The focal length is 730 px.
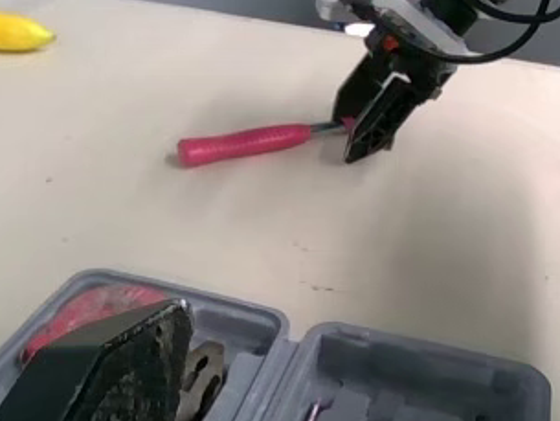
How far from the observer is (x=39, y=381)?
7.3cm

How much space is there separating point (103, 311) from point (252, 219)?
0.133 metres

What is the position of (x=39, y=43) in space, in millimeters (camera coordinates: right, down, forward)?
(-207, -145, 666)

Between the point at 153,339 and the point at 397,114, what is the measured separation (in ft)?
1.444

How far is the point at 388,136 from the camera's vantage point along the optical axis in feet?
1.712

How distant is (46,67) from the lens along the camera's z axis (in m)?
0.657

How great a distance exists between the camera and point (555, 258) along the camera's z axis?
42.6 cm

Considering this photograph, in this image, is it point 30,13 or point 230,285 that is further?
point 30,13

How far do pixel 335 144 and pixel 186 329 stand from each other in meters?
0.445

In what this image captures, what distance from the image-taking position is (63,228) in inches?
17.47

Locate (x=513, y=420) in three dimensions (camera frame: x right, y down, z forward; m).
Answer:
(0.102, 0.092, 0.304)

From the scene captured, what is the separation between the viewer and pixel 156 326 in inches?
3.66

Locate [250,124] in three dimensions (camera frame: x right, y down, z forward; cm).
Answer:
(-2.1, -6.6, 56.8)

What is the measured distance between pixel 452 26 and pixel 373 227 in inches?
5.76

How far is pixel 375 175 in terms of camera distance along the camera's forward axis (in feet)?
1.650

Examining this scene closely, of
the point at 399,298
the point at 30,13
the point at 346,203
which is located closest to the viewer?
the point at 399,298

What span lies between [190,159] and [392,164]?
14.2 centimetres

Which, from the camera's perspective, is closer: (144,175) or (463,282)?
(463,282)

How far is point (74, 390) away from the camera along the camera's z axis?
7.0 cm

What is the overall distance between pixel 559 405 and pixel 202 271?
0.661 ft

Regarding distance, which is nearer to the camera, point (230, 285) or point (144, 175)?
point (230, 285)

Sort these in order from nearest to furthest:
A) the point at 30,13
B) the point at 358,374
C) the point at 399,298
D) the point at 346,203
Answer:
1. the point at 358,374
2. the point at 399,298
3. the point at 346,203
4. the point at 30,13

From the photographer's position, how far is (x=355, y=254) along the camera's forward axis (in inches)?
16.80
